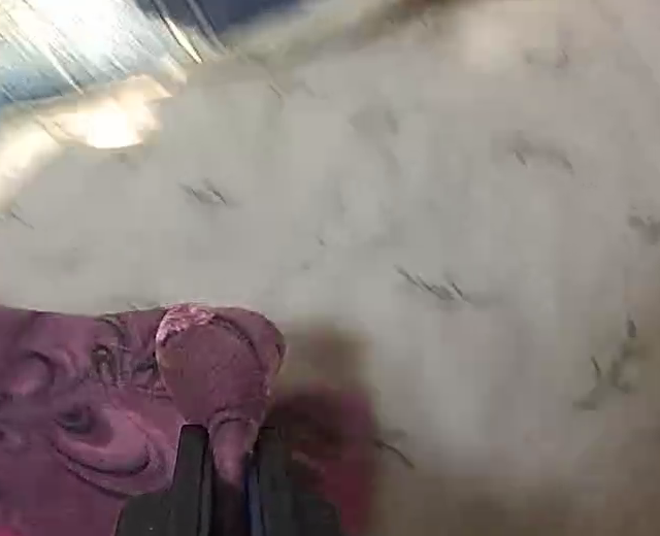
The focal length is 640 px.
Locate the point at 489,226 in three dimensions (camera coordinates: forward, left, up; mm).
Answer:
(188, -49, 12)

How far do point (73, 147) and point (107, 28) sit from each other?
0.218ft

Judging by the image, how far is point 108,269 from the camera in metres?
0.233

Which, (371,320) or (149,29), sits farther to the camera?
(149,29)

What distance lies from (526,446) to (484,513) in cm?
2.0

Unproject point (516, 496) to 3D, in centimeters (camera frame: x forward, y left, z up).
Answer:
(14.6, -4.8, -5.6)

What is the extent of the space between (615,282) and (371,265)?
0.074 metres

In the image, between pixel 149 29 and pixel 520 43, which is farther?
pixel 149 29

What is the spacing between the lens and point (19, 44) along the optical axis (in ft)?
0.988

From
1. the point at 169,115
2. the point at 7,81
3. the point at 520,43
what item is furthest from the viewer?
the point at 7,81

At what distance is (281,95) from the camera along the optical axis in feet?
0.825

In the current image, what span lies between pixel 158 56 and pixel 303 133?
11.3 cm

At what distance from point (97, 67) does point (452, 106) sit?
7.61 inches

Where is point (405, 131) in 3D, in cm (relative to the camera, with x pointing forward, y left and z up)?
(21.8, -2.7, 4.7)

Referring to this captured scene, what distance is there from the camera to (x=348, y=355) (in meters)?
0.181

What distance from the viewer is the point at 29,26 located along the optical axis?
0.294m

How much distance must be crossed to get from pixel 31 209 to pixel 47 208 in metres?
0.011

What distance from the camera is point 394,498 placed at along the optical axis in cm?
15.5

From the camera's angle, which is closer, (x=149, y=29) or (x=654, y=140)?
(x=654, y=140)

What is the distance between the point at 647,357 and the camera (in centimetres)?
15.3

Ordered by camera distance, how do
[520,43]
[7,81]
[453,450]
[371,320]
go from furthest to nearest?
[7,81] → [520,43] → [371,320] → [453,450]

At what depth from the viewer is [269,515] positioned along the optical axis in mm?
91

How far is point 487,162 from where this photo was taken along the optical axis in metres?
0.200
